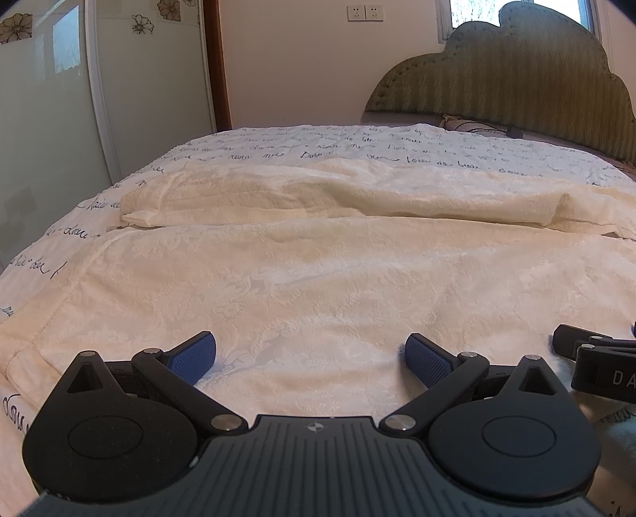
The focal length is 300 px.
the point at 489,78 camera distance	41 in.
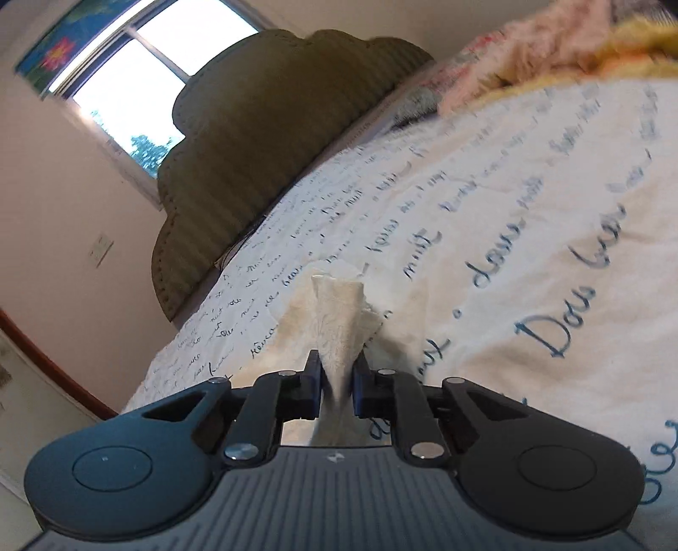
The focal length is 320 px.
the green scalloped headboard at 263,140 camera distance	55 in.
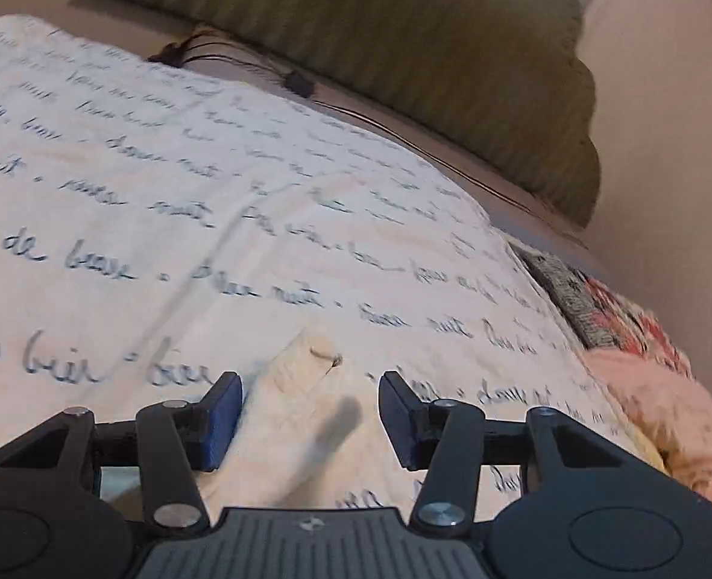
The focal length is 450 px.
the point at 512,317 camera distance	16 in.
